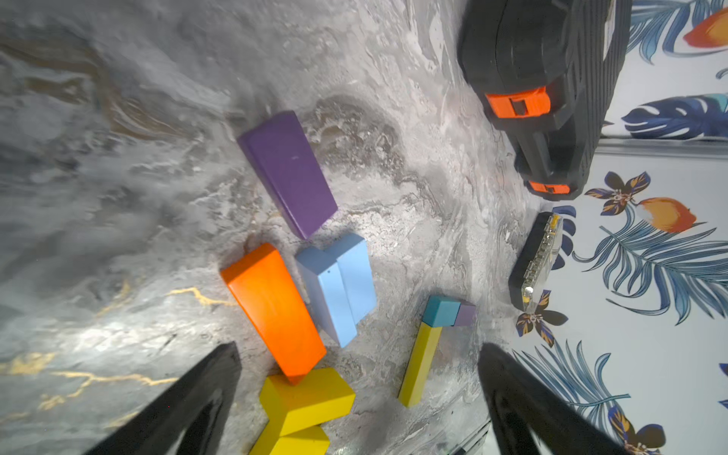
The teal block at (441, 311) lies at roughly 29 cm from the camera.
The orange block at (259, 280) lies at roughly 13 cm from the camera.
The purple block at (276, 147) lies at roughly 12 cm from the camera.
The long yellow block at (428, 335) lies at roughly 29 cm from the camera.
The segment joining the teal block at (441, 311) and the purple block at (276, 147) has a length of 25 cm.
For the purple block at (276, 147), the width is 3 cm.
